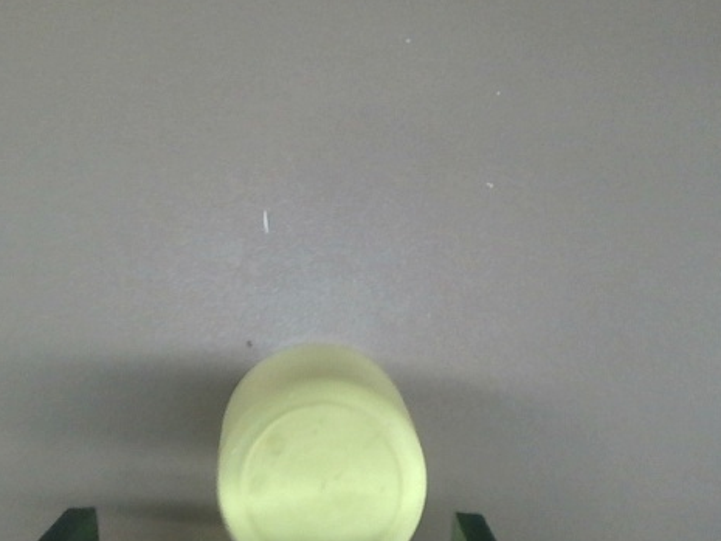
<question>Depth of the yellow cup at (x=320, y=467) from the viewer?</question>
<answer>That's 6.1 inches.</answer>
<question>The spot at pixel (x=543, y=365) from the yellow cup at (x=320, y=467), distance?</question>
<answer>Just about 5.1 inches.</answer>
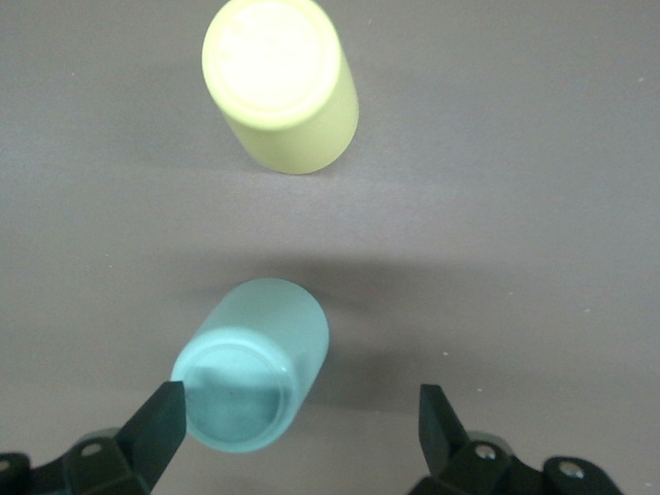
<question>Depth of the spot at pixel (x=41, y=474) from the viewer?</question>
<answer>That's 4.1 inches.</answer>
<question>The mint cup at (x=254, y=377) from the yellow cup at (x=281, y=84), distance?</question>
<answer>Just about 4.6 inches.</answer>
